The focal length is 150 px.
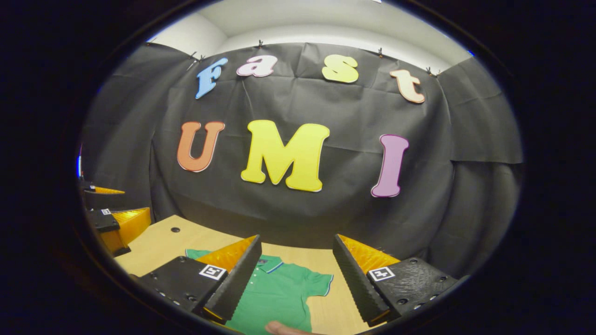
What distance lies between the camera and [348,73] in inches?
22.75

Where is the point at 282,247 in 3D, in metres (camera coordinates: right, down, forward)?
(-0.085, 0.432, 0.654)

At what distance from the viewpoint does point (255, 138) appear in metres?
0.621

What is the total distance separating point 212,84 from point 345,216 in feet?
3.620

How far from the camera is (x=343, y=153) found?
1.926 feet

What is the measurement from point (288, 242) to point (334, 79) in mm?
949

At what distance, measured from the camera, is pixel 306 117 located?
1.983ft

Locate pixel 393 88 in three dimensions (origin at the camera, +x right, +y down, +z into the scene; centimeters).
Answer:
(50.2, -50.4, 54.3)

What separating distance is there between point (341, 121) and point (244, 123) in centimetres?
44.1

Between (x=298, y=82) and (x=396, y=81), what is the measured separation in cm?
54.7

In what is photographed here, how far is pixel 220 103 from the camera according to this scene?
630 mm

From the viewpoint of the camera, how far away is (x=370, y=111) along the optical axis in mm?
575

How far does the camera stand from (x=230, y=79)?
62.1 cm

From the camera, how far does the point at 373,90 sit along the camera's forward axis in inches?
22.49
